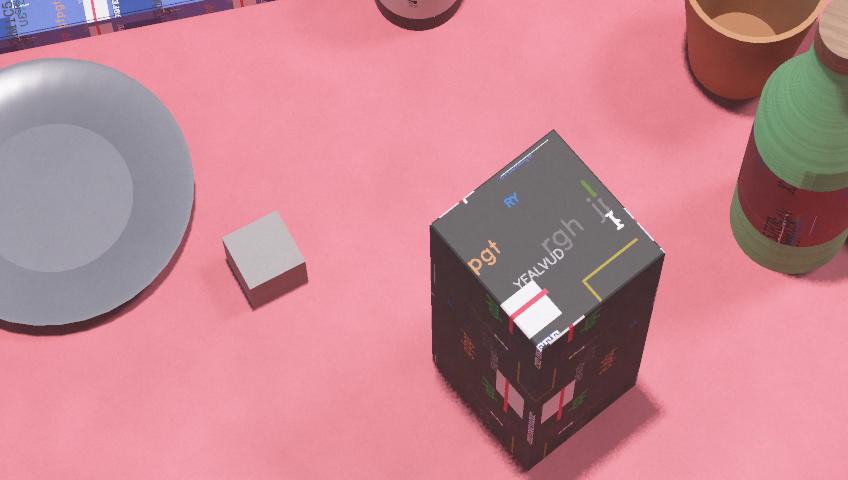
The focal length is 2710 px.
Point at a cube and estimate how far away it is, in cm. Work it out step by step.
Pixel: (265, 259)
Edges: (248, 225), (282, 293)
Span in the image = √((282 - 248)² + (293 - 225)²) = 76 px
Actual span ≈ 3.9 cm
Distance = focal length × actual span / span in the image = 2710 × 3.9 / 76 = 139.1 cm
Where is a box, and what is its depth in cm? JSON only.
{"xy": [541, 298], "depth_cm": 113.5}
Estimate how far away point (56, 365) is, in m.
1.331
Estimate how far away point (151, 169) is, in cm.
135.5
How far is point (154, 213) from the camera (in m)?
1.346
